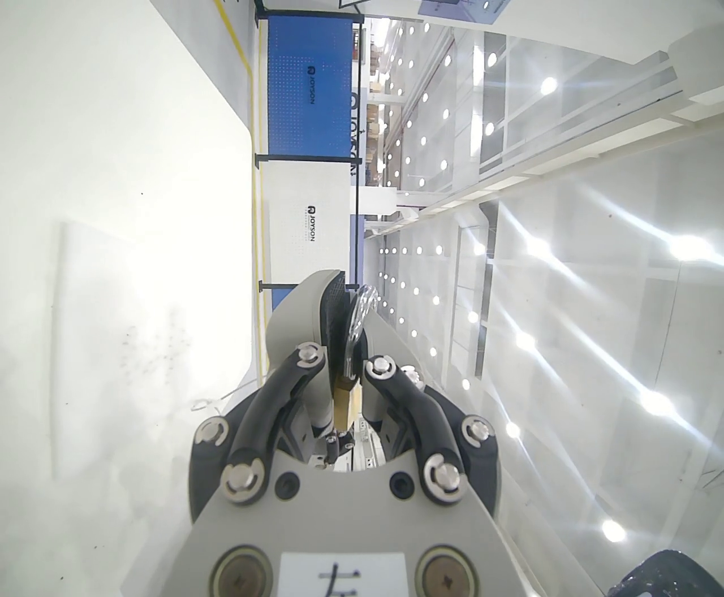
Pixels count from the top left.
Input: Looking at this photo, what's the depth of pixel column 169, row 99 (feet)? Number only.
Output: 1.0
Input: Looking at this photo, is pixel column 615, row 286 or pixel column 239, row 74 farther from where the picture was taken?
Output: pixel column 615, row 286
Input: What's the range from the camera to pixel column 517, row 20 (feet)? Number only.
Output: 7.6
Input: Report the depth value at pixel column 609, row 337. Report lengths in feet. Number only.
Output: 16.6
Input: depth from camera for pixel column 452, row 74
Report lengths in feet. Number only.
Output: 23.6
